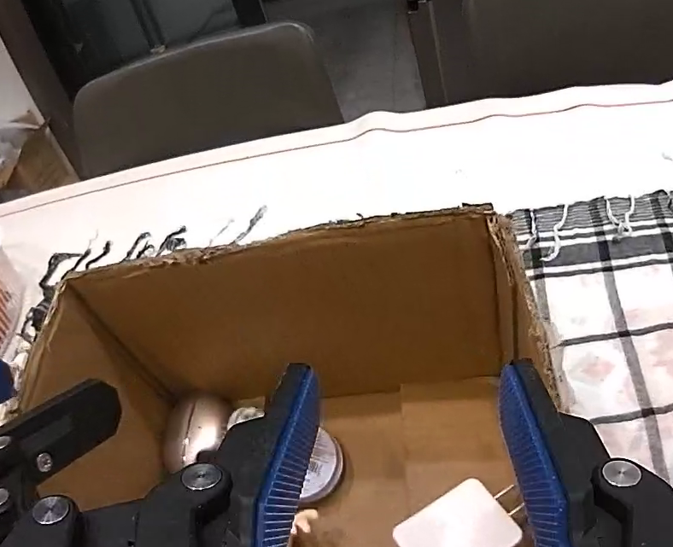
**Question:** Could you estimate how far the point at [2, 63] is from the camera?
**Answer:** 1.388 m

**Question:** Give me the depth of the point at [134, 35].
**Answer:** 1.448 m

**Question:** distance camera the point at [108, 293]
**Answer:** 0.269 m

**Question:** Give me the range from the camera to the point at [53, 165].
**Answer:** 1.628 m

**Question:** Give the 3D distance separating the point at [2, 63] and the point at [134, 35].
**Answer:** 0.484 m

